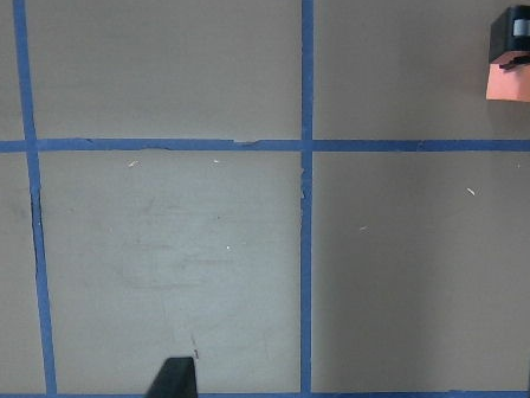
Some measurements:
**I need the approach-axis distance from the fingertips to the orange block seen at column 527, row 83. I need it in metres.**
approximately 0.312 m

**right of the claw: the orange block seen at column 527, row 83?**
yes

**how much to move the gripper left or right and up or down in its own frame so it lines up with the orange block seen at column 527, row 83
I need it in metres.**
0.145 m right, 0.097 m up

